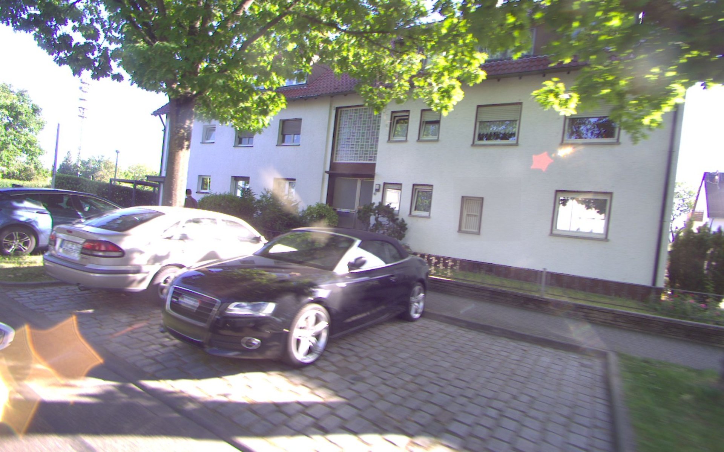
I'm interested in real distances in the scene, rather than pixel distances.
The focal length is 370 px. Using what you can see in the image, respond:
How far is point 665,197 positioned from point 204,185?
22.0m

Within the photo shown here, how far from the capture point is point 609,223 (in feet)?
36.3

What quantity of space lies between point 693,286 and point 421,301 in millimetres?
8865

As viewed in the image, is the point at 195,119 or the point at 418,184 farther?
the point at 418,184

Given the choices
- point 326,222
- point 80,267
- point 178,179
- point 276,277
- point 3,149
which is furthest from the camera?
point 3,149

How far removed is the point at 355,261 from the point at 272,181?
14.6m

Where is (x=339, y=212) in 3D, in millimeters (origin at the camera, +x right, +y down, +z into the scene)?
(-1092, -1032, 16793)

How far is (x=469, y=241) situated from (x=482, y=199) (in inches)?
60.6

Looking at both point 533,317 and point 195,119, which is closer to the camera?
point 533,317

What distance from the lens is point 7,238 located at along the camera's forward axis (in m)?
7.73

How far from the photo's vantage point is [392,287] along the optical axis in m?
5.31

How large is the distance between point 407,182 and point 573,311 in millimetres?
8457

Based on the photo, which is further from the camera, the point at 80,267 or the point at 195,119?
the point at 195,119

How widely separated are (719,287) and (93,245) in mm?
13912

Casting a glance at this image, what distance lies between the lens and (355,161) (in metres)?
16.2

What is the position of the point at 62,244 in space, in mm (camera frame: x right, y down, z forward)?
(-4173, 112, 5154)

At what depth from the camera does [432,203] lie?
13989mm

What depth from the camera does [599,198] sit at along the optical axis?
11391 mm

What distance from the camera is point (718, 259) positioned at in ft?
32.5

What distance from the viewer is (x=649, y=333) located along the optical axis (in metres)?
6.62

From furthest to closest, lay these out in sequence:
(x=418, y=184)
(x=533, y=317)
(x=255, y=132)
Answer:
(x=418, y=184) → (x=255, y=132) → (x=533, y=317)

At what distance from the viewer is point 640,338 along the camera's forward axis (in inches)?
248

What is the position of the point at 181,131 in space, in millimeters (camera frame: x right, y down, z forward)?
(-4226, -2342, 8654)
